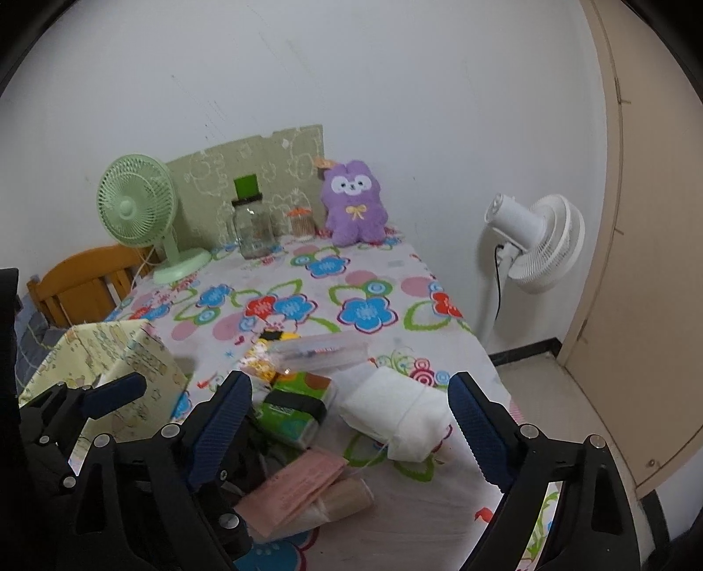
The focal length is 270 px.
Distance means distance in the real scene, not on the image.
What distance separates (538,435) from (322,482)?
0.16m

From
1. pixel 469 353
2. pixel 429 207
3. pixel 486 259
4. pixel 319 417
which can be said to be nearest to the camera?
pixel 319 417

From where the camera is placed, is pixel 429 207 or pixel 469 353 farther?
pixel 429 207

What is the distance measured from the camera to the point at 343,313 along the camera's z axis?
0.38 m

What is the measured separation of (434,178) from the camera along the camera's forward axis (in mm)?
659

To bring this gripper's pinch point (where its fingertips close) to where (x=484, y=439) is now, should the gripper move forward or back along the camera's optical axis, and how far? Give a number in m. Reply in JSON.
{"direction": "back", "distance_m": 0.056}

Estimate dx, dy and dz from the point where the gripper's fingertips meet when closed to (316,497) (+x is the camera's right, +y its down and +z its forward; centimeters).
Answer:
(-2.5, 10.5, 2.7)

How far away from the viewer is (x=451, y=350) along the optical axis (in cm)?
29.2

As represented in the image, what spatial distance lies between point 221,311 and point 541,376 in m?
1.32

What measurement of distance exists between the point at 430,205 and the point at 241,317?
0.58 metres

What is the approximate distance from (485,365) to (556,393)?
3.563 ft

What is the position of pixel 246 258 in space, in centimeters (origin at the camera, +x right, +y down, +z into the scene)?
(-23.6, -9.9, 58.8)

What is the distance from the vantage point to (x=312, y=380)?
246 millimetres

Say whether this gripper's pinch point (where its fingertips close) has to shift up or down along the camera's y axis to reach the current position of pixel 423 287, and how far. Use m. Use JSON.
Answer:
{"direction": "up", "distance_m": 0.057}

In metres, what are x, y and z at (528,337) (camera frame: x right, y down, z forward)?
(0.821, 0.170, 1.039)

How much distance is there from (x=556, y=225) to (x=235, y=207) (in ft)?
2.46

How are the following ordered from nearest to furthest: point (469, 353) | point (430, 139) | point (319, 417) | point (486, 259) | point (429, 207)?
point (319, 417) < point (469, 353) < point (430, 139) < point (429, 207) < point (486, 259)

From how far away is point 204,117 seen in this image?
0.51m

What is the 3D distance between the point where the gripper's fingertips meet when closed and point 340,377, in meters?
0.15

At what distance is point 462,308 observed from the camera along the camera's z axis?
899 millimetres

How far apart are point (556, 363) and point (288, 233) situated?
136.2cm

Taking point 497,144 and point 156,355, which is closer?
point 156,355

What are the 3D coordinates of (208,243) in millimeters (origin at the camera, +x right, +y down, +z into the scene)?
(-406, -164, 696)

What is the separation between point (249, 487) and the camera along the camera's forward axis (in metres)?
0.15

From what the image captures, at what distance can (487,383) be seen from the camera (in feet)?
0.80

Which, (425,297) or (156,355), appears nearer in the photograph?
(156,355)

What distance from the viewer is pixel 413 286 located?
419 mm
